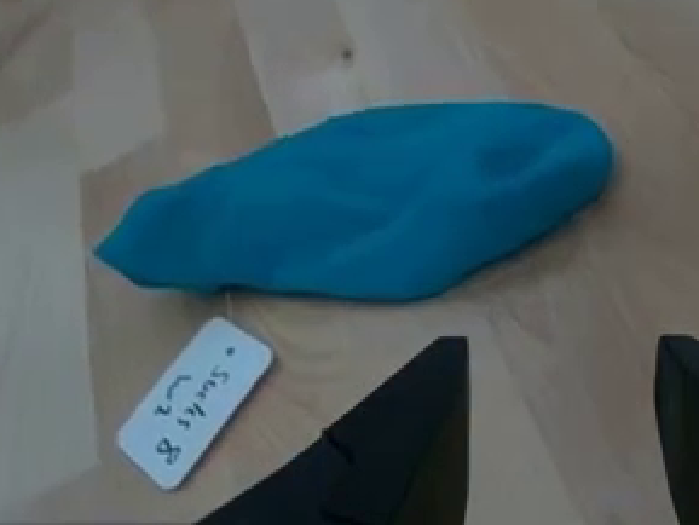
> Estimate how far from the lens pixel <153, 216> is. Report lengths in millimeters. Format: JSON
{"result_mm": 282}
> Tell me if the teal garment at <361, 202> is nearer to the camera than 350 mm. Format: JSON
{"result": true}
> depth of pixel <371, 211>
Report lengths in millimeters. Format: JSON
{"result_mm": 264}
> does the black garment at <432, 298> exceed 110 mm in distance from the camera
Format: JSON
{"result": null}
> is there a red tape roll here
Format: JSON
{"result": false}
